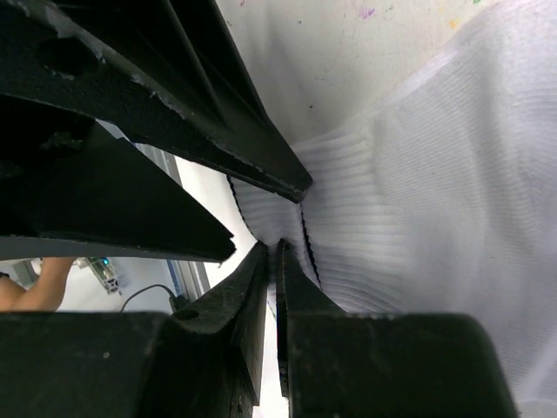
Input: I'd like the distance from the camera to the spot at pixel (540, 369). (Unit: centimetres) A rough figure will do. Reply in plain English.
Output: Along the camera's viewing axis, the spot at pixel (540, 369) is 9 centimetres out.
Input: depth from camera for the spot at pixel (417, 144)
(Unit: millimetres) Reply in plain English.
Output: The camera is separated from the spot at pixel (417, 144) by 98 millimetres.
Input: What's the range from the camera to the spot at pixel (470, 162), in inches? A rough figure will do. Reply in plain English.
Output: In camera coordinates, the spot at pixel (470, 162) has a depth of 3 inches.
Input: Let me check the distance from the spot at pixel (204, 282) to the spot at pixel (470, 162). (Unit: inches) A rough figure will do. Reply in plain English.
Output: Going straight from the spot at pixel (204, 282) to the spot at pixel (470, 162) covers 10 inches.
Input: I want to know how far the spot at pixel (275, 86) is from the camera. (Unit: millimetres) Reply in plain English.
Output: Measured from the camera, the spot at pixel (275, 86) is 142 millimetres away.
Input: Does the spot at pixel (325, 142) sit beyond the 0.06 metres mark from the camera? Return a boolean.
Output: true
